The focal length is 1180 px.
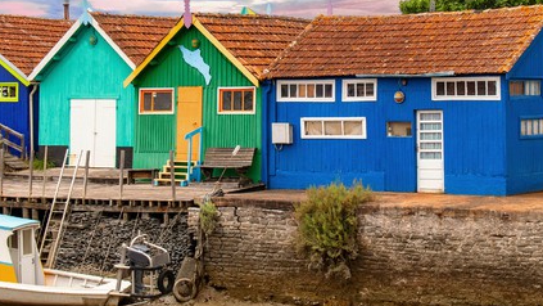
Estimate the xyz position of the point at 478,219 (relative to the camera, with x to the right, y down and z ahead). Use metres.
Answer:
(4.11, 1.31, 23.66)

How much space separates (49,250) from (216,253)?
4.48 metres

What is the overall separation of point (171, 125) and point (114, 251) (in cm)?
522

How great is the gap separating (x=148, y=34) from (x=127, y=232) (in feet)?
32.3

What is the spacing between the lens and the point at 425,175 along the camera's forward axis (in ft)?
91.3

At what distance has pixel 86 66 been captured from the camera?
116 ft

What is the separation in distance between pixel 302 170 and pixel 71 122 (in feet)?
30.8

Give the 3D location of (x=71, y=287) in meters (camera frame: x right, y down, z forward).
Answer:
(-4.50, 3.02, 26.62)

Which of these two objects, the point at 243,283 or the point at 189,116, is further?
the point at 189,116

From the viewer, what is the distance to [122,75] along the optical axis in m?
34.6

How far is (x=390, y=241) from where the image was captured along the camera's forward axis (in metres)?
24.5

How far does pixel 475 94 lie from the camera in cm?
2699

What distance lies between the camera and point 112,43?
34502 millimetres

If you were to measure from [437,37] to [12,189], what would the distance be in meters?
11.8

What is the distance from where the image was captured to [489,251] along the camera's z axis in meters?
23.6

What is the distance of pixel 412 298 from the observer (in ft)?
79.5

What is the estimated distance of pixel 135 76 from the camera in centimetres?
3224

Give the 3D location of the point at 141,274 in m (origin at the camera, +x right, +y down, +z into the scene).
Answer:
(-2.82, 2.63, 25.72)

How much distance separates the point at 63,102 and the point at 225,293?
39.4ft

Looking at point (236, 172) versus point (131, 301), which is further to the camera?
point (236, 172)
